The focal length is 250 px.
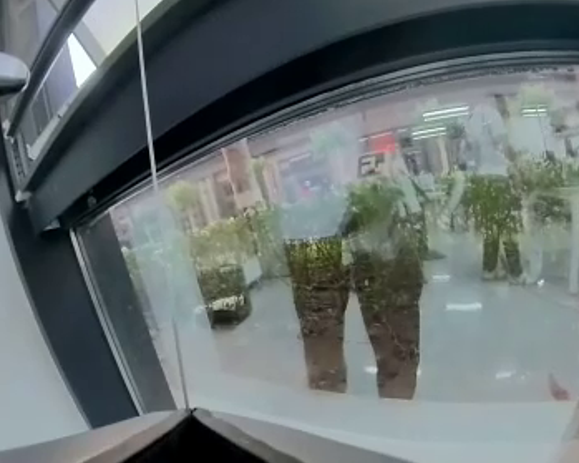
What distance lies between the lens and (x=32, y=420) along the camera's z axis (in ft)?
0.695

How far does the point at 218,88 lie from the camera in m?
0.166

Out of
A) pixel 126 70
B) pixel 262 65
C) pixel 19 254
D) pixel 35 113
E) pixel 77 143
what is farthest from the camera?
pixel 35 113

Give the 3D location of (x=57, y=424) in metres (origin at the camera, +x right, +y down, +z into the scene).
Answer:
(-0.433, 0.377, 0.253)

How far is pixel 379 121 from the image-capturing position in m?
0.249

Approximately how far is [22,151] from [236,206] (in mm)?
405

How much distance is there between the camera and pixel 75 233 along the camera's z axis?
37.4cm

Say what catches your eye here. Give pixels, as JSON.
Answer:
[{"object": "cord", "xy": [156, 193]}]

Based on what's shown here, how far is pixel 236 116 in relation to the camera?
213 millimetres

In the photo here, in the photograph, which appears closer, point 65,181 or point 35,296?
point 65,181

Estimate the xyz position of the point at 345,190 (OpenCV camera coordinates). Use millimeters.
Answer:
(58, -43, 276)

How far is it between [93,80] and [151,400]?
2.019ft

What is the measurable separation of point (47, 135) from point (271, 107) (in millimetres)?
454

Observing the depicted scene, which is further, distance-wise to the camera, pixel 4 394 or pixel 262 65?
pixel 4 394

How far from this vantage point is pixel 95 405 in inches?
12.84

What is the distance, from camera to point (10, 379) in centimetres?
20.6

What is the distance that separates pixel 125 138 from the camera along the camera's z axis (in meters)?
0.199

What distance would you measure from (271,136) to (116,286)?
43.0cm
